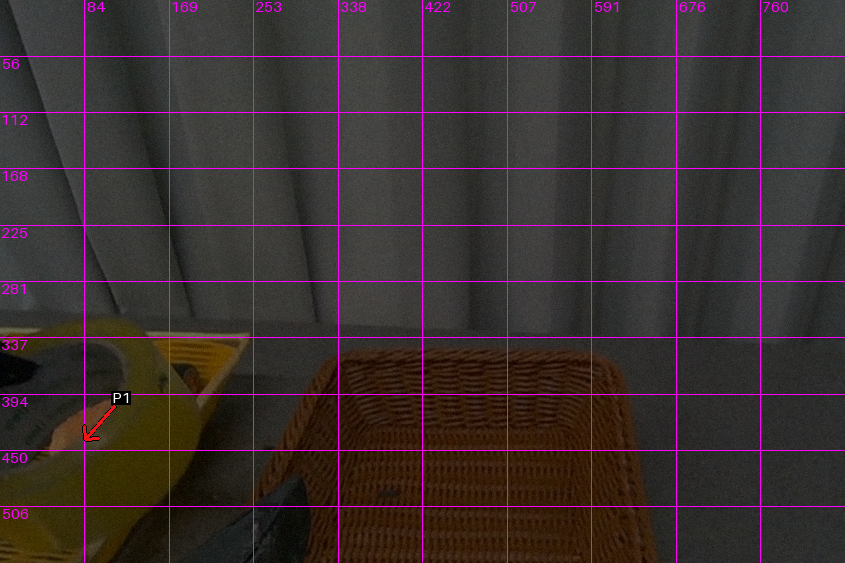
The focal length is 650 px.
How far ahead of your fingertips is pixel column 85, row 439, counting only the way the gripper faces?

17.1 cm ahead.

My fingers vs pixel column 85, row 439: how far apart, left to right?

It comes to 21.4 cm to the left.

